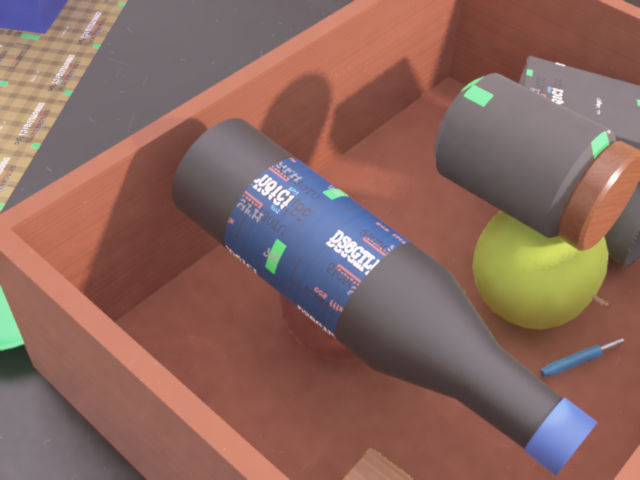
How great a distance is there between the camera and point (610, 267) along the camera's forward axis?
553mm

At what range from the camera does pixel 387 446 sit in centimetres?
46.3

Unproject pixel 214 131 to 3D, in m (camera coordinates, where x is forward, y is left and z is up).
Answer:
(0.429, 0.054, 0.055)

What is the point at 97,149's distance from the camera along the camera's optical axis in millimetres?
618

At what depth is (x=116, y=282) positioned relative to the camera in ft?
1.616

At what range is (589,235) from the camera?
0.429 m

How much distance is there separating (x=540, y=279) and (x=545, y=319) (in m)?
0.029

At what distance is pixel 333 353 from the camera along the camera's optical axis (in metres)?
0.464

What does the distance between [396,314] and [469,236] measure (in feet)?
0.673

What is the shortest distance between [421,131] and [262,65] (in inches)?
7.13

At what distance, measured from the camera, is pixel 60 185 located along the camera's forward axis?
425 millimetres

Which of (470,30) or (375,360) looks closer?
(375,360)

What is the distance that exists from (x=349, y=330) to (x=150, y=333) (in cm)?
16.6

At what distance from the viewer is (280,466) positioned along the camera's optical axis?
0.454m

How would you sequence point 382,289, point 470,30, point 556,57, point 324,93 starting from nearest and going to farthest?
point 382,289
point 324,93
point 556,57
point 470,30

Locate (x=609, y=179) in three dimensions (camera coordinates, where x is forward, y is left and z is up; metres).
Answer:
(0.409, -0.140, 0.029)

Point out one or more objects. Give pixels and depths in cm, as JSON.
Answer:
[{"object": "bottle", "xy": [366, 285], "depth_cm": 38.4}]

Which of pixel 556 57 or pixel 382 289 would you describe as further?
pixel 556 57
